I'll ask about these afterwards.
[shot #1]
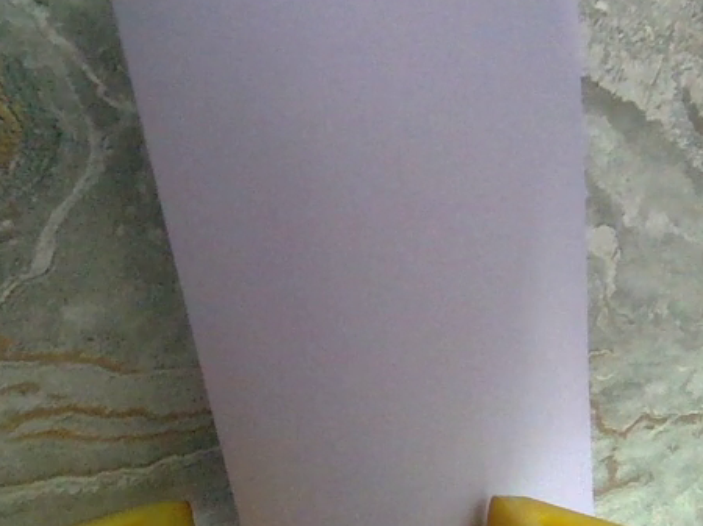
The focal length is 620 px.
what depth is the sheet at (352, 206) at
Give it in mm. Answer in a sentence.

In this image, the depth of the sheet at (352, 206) is roughly 83 millimetres.

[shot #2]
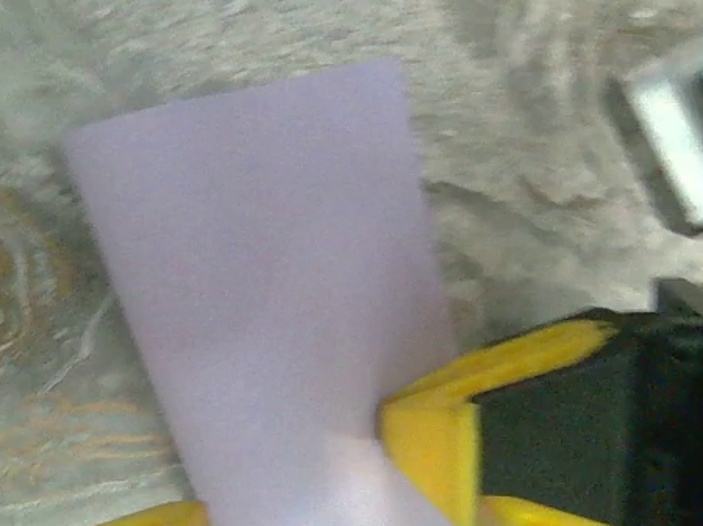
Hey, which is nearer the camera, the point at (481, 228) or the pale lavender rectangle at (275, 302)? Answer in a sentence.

Out of the point at (481, 228) and the pale lavender rectangle at (275, 302), closest to the camera is the pale lavender rectangle at (275, 302).

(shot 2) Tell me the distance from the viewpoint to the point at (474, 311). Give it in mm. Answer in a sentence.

The point at (474, 311) is at a depth of 190 millimetres.

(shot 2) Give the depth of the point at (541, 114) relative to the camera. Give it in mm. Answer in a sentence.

The distance from the camera to the point at (541, 114) comes out to 196 millimetres.

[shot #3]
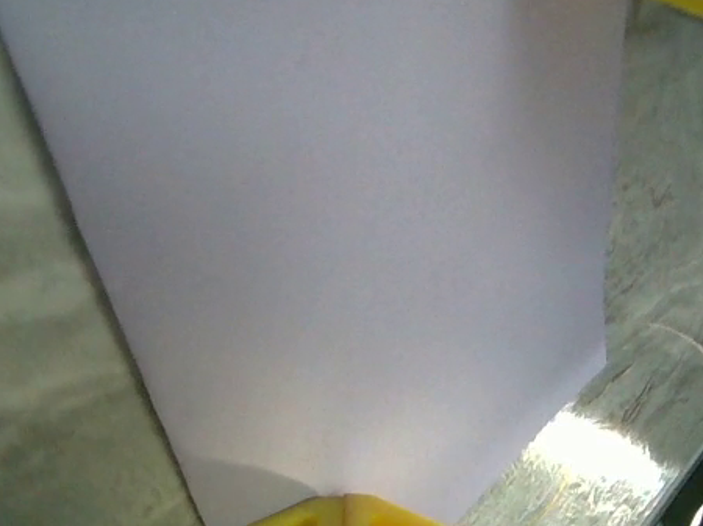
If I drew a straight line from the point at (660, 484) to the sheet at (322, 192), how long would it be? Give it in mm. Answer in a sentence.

distance from the point at (660, 484) to the sheet at (322, 192) is roughly 226 millimetres

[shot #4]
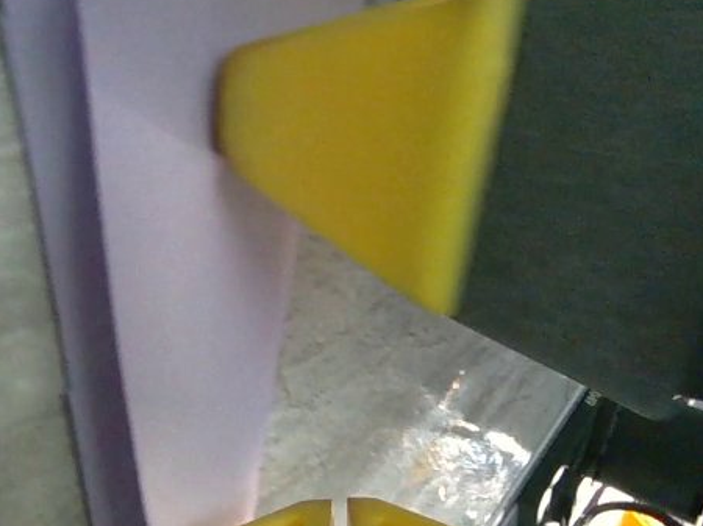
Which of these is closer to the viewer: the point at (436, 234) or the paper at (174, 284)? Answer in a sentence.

Looking at the point at (436, 234) and the paper at (174, 284), what sits nearer the lens is the point at (436, 234).

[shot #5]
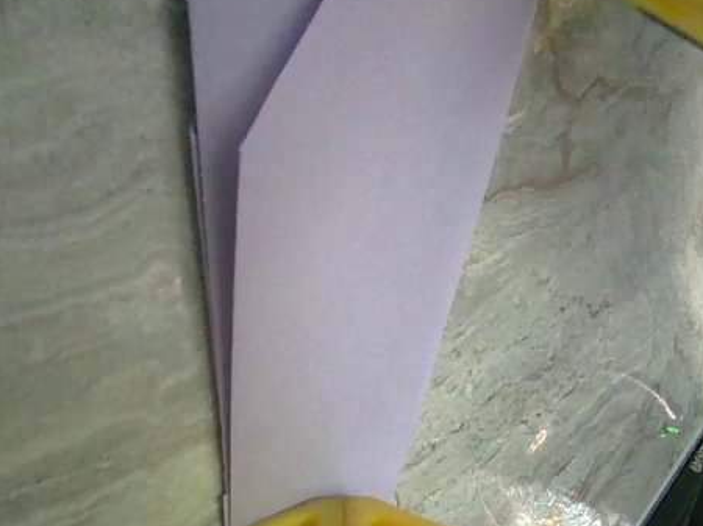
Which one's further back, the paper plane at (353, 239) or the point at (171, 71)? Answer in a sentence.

Between the paper plane at (353, 239) and the point at (171, 71), the greater distance from the camera belongs to the paper plane at (353, 239).

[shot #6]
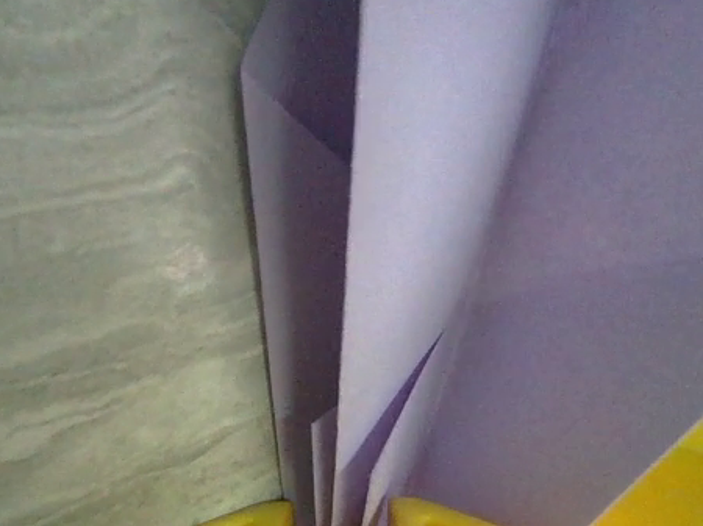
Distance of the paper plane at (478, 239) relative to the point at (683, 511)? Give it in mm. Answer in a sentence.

The direct distance between the point at (683, 511) and the paper plane at (478, 239) works out to 42 millimetres.

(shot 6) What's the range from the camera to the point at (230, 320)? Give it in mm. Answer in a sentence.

From the lens, the point at (230, 320) is about 71 millimetres away.

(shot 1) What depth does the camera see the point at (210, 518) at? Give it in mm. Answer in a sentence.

The z-distance from the camera to the point at (210, 518) is 98 millimetres.

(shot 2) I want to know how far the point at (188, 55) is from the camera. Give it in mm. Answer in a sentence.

From where the picture was taken, the point at (188, 55) is about 137 millimetres away.

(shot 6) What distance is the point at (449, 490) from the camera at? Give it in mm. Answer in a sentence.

Relative to the camera, the point at (449, 490) sits at a depth of 90 millimetres.

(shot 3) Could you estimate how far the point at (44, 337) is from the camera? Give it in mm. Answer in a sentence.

By my estimate, the point at (44, 337) is 53 millimetres from the camera.

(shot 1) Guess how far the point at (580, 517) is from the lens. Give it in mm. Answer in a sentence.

Along the camera's viewing axis, the point at (580, 517) is 79 millimetres out.

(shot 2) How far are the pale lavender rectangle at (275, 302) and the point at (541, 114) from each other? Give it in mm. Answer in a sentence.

The distance of the pale lavender rectangle at (275, 302) from the point at (541, 114) is about 105 millimetres.

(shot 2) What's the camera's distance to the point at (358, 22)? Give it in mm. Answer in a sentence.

In camera coordinates, the point at (358, 22) has a depth of 158 millimetres.

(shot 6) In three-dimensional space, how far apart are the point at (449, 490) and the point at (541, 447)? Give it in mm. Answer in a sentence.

The vector from the point at (449, 490) to the point at (541, 447) has a length of 18 millimetres.

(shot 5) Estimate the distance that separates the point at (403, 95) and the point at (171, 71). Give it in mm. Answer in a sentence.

The vector from the point at (403, 95) to the point at (171, 71) has a length of 31 millimetres.

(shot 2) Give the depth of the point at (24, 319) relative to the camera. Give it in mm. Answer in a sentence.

The point at (24, 319) has a depth from the camera of 124 millimetres.

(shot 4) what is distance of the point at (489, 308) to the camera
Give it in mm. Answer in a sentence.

The image puts the point at (489, 308) at a depth of 70 millimetres.

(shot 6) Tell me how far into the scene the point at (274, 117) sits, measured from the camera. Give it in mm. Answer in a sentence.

The distance from the camera to the point at (274, 117) comes out to 63 millimetres.

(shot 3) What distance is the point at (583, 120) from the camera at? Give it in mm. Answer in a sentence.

The camera is separated from the point at (583, 120) by 110 millimetres.

